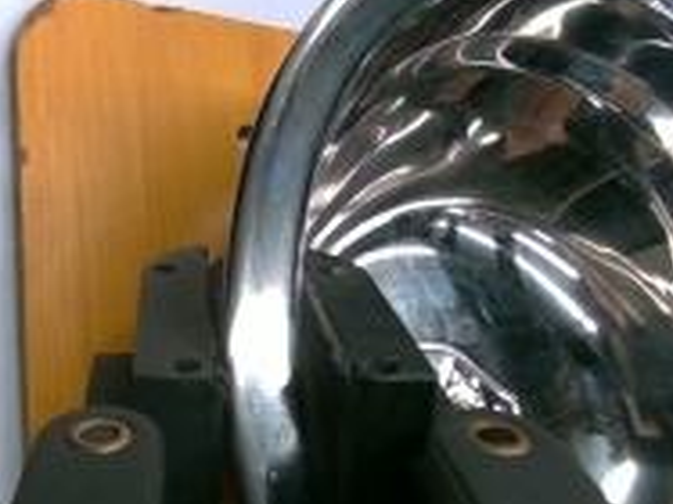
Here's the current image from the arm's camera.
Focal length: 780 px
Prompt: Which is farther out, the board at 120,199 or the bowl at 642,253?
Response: bowl

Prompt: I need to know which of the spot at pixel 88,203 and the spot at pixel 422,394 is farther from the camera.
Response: spot at pixel 88,203

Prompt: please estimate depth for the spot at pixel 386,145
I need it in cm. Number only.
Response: 12.3

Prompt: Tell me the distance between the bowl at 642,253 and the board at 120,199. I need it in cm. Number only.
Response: 9.1

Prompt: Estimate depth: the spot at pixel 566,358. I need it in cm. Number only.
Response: 14.2

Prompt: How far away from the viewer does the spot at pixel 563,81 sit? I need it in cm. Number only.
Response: 12.9

